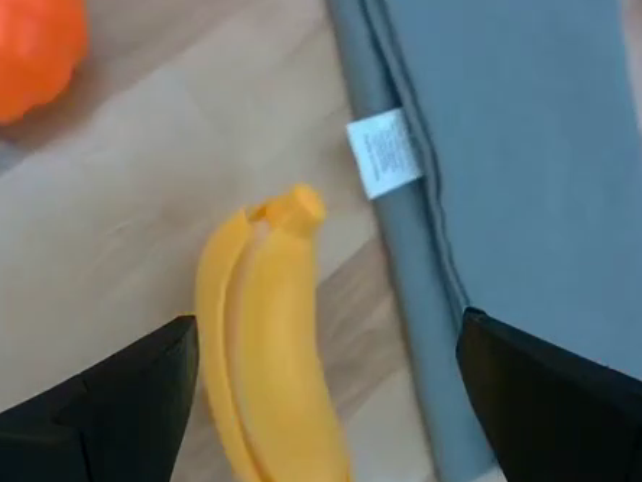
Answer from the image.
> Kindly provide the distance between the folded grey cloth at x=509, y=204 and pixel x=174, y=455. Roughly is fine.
Close to 15 centimetres.
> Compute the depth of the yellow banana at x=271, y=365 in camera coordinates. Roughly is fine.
Roughly 12 centimetres from the viewpoint.
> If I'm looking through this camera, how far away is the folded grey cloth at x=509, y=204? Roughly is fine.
About 18 centimetres from the camera.
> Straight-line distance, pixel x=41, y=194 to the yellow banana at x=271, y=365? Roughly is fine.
Somewhere around 8 centimetres.
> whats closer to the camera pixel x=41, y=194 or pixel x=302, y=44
Looks like pixel x=41, y=194.
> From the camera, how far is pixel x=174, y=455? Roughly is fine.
Estimated at 9 centimetres.
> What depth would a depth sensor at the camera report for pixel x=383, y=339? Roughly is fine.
Close to 17 centimetres.
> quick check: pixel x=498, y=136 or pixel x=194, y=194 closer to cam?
Pixel x=194, y=194 is nearer the lens.
